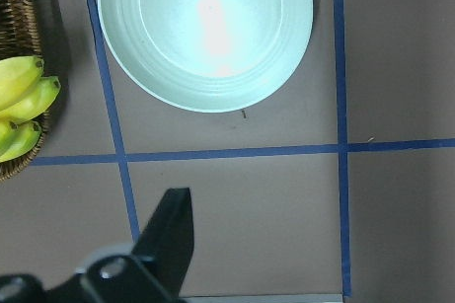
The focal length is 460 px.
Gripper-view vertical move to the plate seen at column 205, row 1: up
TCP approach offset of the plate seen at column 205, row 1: 293 mm
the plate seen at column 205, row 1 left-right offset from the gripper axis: left 105 mm
